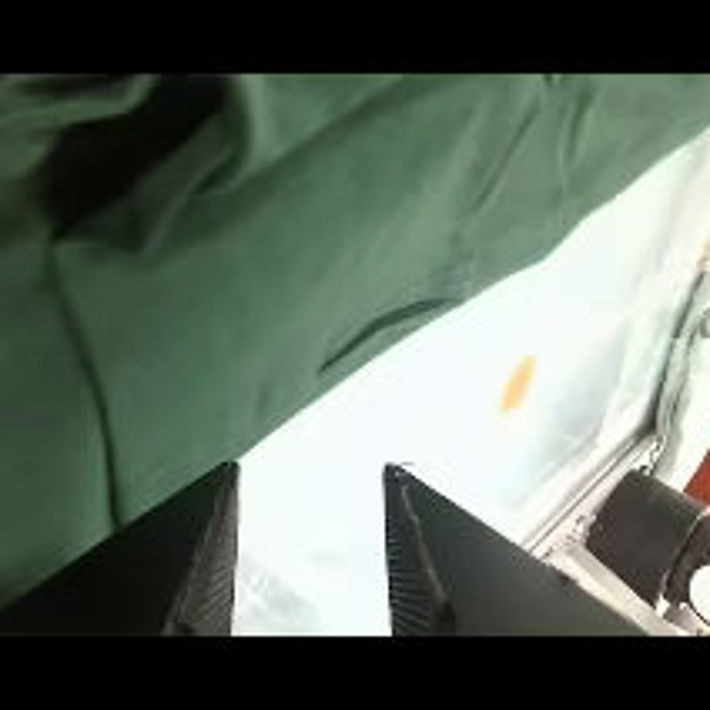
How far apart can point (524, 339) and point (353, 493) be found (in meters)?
0.15

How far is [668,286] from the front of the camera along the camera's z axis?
0.63m

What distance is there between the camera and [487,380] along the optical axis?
0.44 metres

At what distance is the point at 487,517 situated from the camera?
524 millimetres

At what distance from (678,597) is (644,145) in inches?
15.56

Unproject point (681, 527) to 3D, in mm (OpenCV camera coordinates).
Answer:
(265, 140, 661)

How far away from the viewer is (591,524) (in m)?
0.71

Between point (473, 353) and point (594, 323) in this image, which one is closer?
point (473, 353)

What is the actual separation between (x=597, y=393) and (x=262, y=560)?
0.35 m

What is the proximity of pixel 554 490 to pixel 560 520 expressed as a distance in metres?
0.06

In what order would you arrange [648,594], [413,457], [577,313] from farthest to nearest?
[648,594] → [577,313] → [413,457]

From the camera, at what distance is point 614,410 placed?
64.8cm

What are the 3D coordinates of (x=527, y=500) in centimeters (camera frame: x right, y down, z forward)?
(12.2, 10.3, 57.4)

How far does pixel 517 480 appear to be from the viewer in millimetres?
539

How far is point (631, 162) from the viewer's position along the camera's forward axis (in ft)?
1.37

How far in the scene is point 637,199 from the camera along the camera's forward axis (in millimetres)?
499

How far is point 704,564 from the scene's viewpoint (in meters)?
0.64

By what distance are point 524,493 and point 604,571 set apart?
0.17 metres

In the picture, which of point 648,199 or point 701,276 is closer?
point 648,199

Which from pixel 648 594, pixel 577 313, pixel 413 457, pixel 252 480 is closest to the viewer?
pixel 252 480

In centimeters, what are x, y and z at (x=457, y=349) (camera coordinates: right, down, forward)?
(4.9, -0.2, 39.3)

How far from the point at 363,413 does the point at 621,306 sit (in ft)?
0.93

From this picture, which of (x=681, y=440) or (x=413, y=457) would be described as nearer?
(x=413, y=457)
